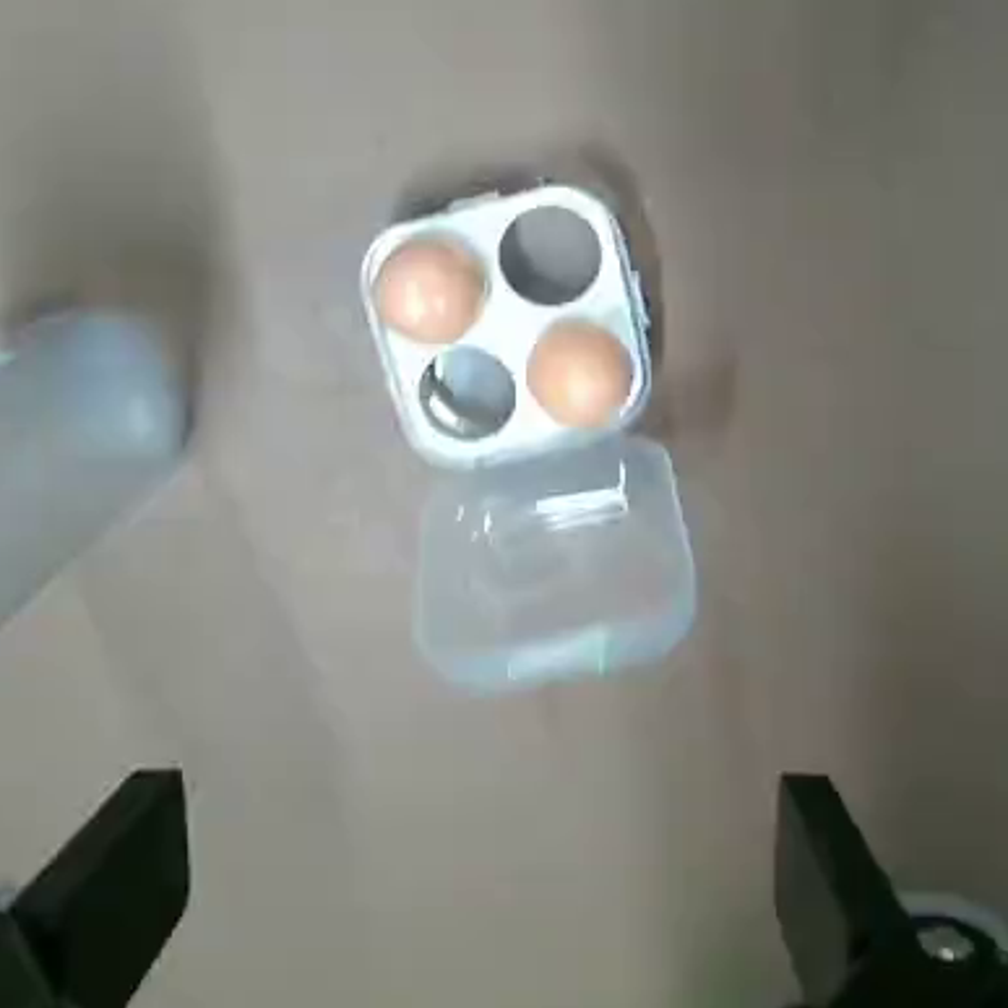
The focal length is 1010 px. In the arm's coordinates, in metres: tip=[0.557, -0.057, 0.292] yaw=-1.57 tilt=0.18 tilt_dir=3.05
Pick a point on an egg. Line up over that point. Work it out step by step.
Egg: pixel (579, 371)
Where the gripper would land: (542, 392)
Offset right in the image ≈ 0.015 m
Offset up in the image ≈ 0.010 m
Image right, in the arm's axes = (cos(yaw), sin(yaw)) = (cos(-1.57), sin(-1.57)) = (0.001, -1.000)
Image up, in the arm's axes = (-sin(yaw), cos(yaw)) = (1.000, 0.001)
Move = offset right × image right + offset up × image up = 0.015 × (0.001, -1.000) + 0.010 × (1.000, 0.001) = (0.010, -0.015) m
New position = tip + move = (0.557, -0.057) + (0.010, -0.015) = (0.567, -0.072) m
Distance to move = √(0.010² + (-0.015)²) = 0.018 m
Lined up already (within 0.02 m)? 0.018 < 0.02, so yes
